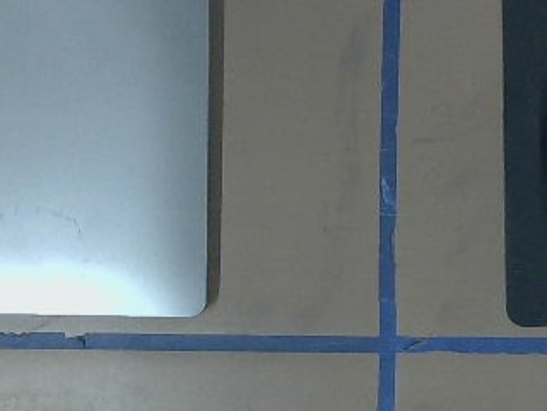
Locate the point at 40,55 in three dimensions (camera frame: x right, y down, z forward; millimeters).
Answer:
(-133, -85, 475)

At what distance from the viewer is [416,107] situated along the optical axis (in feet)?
1.529

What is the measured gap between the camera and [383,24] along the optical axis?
46.8 cm

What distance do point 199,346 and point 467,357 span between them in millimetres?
160

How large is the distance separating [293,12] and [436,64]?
0.290 feet

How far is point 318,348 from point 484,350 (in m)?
0.099

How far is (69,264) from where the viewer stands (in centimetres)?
47.1

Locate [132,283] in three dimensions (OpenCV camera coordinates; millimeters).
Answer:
(-82, 46, 468)

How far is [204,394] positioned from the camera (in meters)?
0.471

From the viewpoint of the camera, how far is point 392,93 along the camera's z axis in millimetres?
467

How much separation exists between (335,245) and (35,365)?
0.633 ft

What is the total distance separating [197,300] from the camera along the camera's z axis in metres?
0.464

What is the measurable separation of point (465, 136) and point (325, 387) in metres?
0.170

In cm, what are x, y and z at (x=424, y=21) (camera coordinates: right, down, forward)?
(8.8, -10.6, 46.7)

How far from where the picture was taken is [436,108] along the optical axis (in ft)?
1.526

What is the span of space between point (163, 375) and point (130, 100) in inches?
6.37

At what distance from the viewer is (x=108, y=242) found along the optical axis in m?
0.470

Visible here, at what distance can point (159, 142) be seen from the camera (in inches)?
18.45
